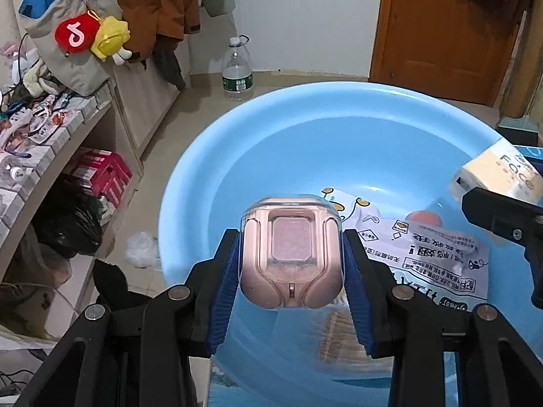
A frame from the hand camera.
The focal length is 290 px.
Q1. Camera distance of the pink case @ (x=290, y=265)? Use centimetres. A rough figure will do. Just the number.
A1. 10

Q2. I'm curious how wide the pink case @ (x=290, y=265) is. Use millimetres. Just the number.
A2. 36

